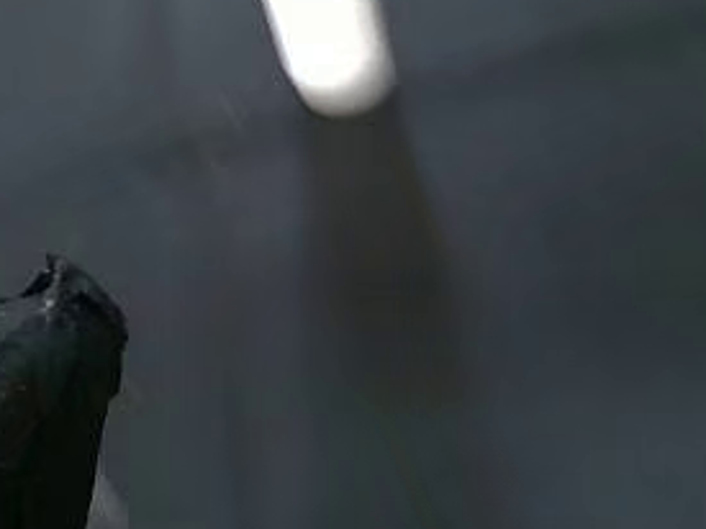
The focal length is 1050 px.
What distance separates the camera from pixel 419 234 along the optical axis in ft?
0.758

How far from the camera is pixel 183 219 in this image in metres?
0.249

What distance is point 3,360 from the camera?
80 millimetres

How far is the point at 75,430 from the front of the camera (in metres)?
0.090

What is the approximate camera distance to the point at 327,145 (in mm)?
258

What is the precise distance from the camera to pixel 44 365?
0.084 m

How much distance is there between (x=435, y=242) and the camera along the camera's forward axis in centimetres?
22.8

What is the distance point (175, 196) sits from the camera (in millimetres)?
255

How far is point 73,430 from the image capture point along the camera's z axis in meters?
0.090
